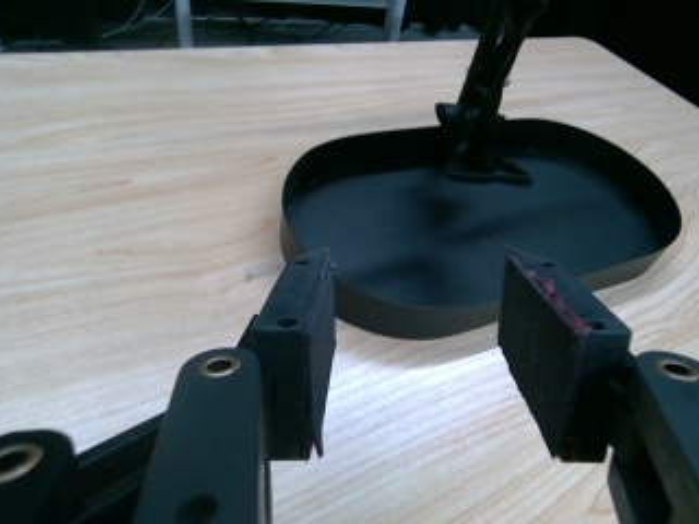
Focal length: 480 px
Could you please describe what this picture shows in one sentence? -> A dark gripper with two open jaws faces a black, rounded tray on a light wooden table, with a dark, upright object reaching down into the tray.
the tray at (368, 300) or the surface at (88, 212) nearer to camera
Tell me briefly. -> The tray at (368, 300).
What's the camera depth reading for the surface at (468, 380)? Tell me briefly. -> Somewhere near 0.246 meters.
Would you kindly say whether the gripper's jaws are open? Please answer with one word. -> Yes
Checking: how far is the surface at (156, 164) from the surface at (553, 99)? Tell me briefly. -> Approximately 0.401 meters.
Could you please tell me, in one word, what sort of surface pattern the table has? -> Woodgrain
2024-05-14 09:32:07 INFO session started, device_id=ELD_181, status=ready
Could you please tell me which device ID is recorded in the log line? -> The device ID in the log line is ELD_181.
Along the viewing direction, how far away is the surface at (422, 195)? Tell me briefly. -> 0.341 meters or so.
